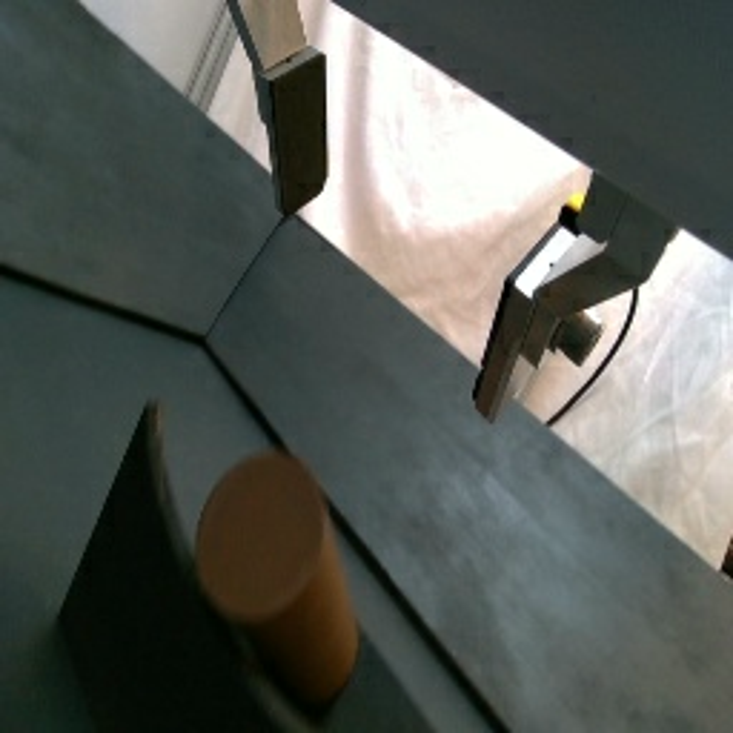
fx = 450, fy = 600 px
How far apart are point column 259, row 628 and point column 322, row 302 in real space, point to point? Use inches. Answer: ~16.2 inches
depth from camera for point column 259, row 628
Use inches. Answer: ~5.0 inches
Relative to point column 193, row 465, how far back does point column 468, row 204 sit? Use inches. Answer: ~11.4 inches
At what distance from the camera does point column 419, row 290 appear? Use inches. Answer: ~24.5 inches
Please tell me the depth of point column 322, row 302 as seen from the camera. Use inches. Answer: ~20.5 inches
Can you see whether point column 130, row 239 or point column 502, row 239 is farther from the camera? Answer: Point column 502, row 239
